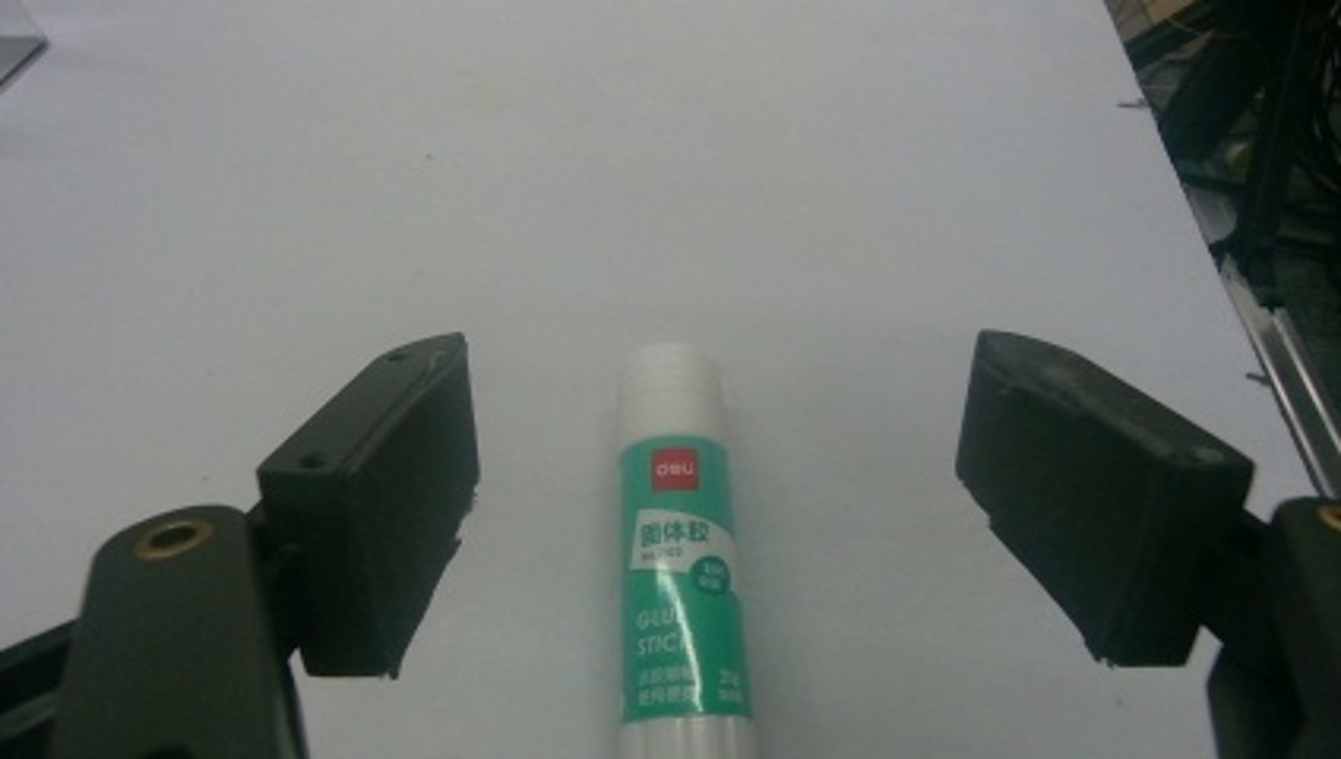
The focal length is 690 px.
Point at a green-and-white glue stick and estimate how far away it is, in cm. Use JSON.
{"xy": [687, 675], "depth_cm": 12.5}
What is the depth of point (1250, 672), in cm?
6.4
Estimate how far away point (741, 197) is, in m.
0.23
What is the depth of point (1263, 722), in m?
0.06
